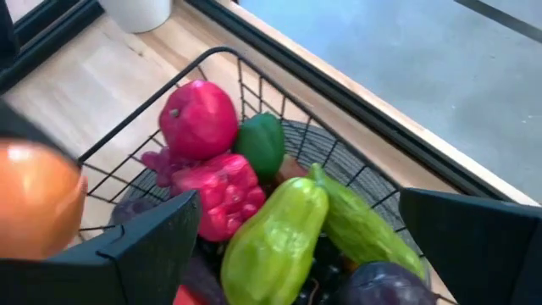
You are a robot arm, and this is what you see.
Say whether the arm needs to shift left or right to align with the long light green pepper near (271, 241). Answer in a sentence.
Relative to my fingers, the long light green pepper near (271, 241) is on my left.

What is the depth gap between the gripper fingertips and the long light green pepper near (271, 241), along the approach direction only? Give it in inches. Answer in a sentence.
The gripper's remaining advance to be level with the long light green pepper near (271, 241) is 2.2 inches.

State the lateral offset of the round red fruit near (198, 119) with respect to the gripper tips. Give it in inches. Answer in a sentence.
Taken left-right from the claw, the round red fruit near (198, 119) is located 2.8 inches left.

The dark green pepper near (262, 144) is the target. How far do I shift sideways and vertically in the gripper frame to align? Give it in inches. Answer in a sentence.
The alignment correction needed for the dark green pepper near (262, 144) in the tool frame is 0.9 inches left and 0.8 inches down.

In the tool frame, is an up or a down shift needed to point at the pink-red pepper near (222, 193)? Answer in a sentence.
In the gripper frame, the vertical direction toward the pink-red pepper near (222, 193) is down.

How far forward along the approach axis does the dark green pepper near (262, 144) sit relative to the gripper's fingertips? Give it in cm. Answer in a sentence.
The axial distance from the jaws to the dark green pepper near (262, 144) is 13.2 centimeters.

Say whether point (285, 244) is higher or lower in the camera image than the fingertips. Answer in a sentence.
In the camera image, point (285, 244) appears lower than the fingertips.

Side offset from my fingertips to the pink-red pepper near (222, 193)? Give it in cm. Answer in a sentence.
Relative to the jaws, the side-to-side position of the pink-red pepper near (222, 193) is 5.1 centimeters left.

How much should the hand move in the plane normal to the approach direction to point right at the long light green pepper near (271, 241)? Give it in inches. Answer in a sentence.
The alignment correction needed for the long light green pepper near (271, 241) in the tool frame is 0.5 inches left and 2.5 inches down.

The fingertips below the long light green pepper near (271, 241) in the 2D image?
No.

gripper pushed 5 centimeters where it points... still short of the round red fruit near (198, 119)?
Yes.

